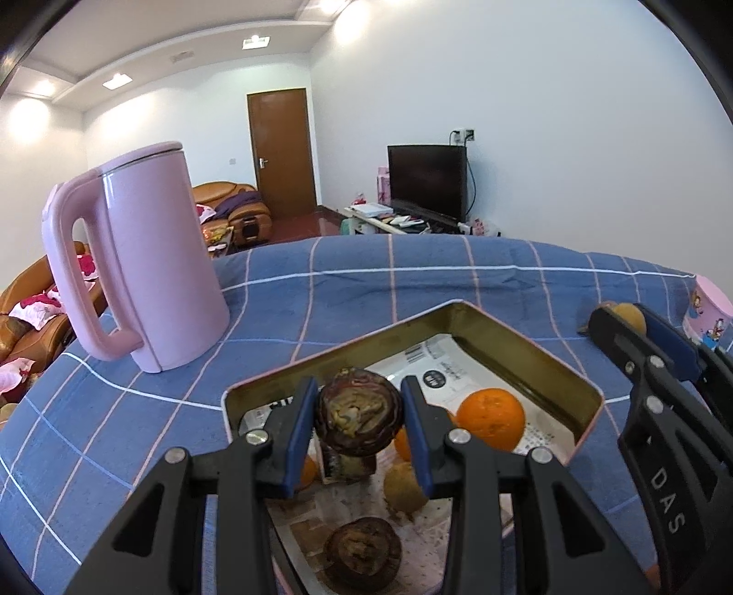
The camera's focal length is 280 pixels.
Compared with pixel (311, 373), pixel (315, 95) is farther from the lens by two hundred eighty-seven centimetres.
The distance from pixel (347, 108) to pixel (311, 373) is three hundred nineteen centimetres.
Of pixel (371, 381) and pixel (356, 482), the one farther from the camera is pixel (356, 482).
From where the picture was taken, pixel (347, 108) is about two hundred forty-four centimetres away.
